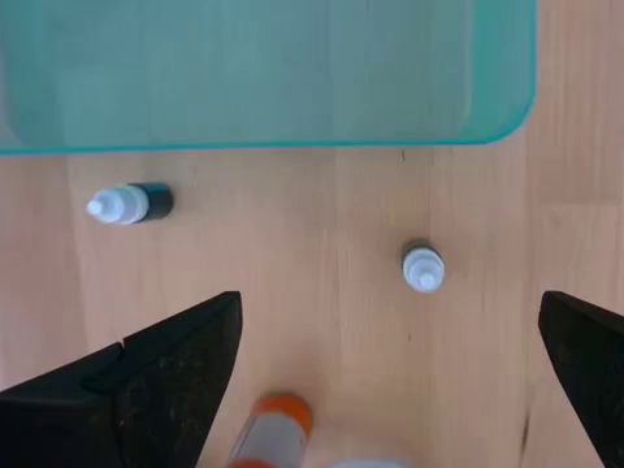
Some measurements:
The picture puts the spot at pixel (82, 312) at a depth of 242 millimetres.
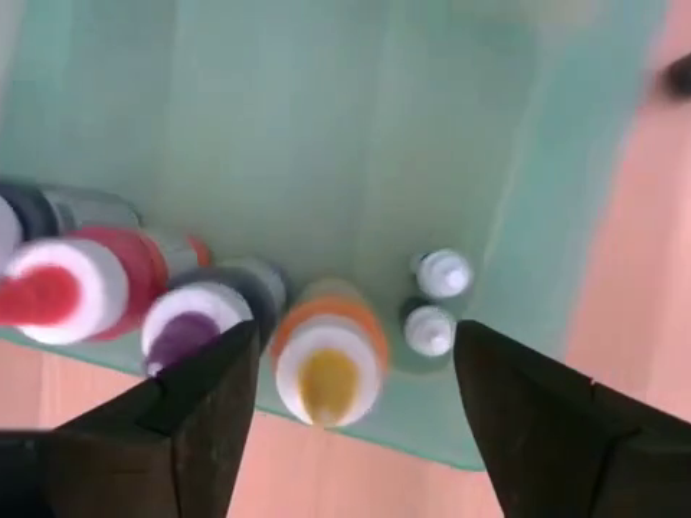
The picture puts the spot at pixel (196, 242) at a depth of 201 millimetres.
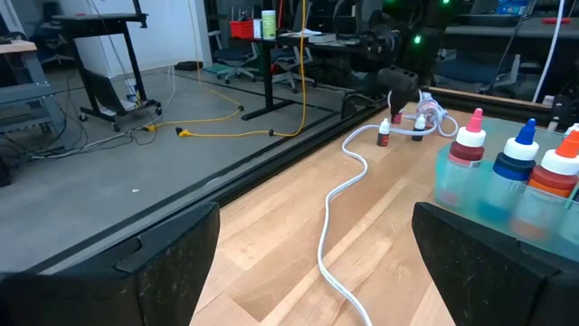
The picture puts the spot at pixel (164, 190) at a depth of 1805 millimetres.
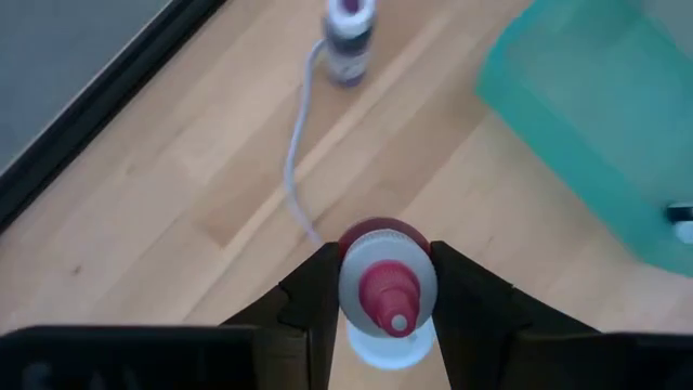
The picture puts the spot at pixel (332, 18) at a depth of 215 millimetres.
